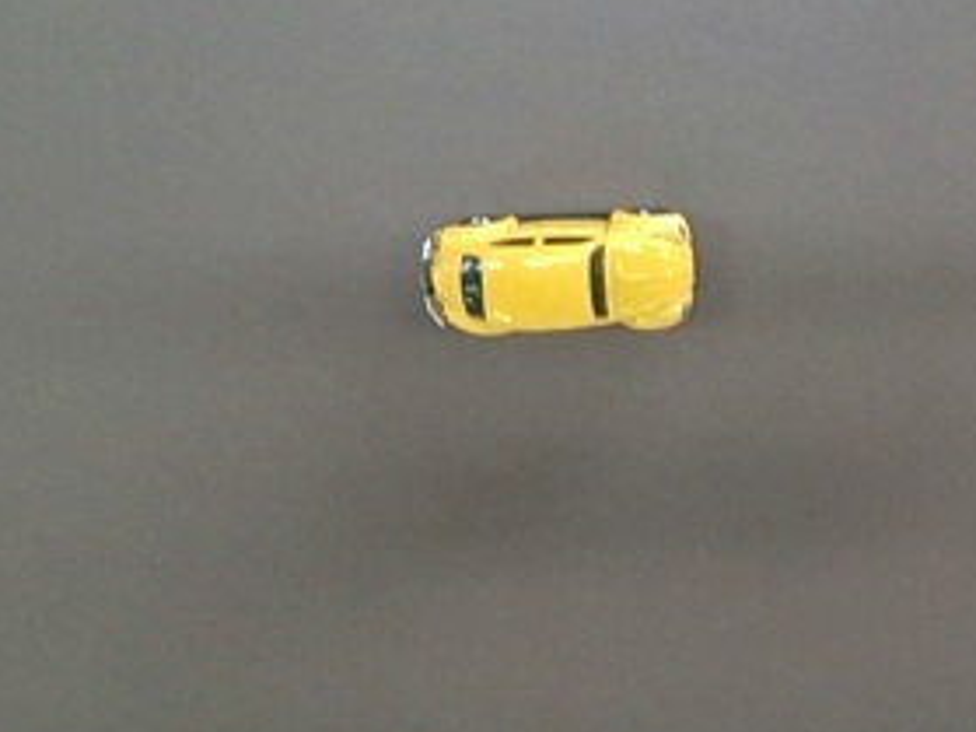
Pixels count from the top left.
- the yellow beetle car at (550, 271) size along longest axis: 4.3 in
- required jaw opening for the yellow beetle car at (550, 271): 1.8 in
